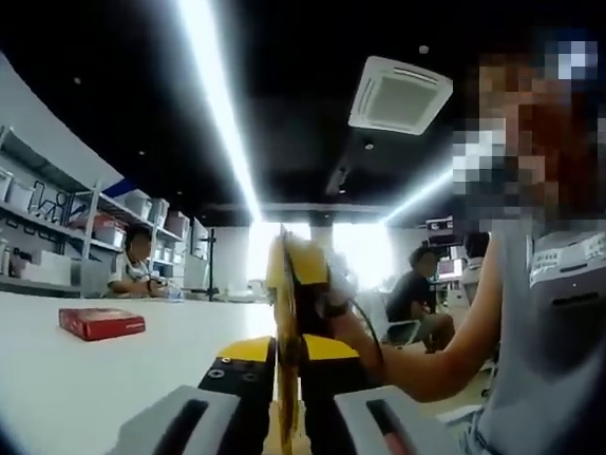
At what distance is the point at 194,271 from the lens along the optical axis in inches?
165.85

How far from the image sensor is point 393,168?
11.122ft

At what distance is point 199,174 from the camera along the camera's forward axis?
11.609 ft

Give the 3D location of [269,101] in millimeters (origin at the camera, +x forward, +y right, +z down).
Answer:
(2188, -357, -1397)

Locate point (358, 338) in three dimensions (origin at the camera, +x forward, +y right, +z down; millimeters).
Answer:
(216, 61, 119)

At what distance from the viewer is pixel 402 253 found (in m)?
4.817

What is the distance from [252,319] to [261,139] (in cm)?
245.8

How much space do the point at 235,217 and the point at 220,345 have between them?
15.544ft

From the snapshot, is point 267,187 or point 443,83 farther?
point 267,187

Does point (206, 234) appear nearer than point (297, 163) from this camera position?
Yes

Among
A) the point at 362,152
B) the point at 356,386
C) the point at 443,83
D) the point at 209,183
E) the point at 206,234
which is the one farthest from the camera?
the point at 209,183

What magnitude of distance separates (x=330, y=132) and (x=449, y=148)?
1844mm

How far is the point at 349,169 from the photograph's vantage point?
11.577 feet

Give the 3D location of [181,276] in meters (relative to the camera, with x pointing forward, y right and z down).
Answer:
(4.078, -2.526, 0.996)

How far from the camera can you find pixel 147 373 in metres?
0.248

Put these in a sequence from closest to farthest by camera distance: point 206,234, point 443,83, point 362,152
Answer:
point 443,83 → point 206,234 → point 362,152

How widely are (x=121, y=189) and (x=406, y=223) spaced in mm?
6133

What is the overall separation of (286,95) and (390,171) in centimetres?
220.9

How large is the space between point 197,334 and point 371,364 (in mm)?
615

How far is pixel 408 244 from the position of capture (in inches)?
193.16

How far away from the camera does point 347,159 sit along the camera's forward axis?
3.256 metres

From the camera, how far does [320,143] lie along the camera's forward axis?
114.21 inches

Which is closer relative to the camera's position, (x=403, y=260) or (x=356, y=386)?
(x=356, y=386)
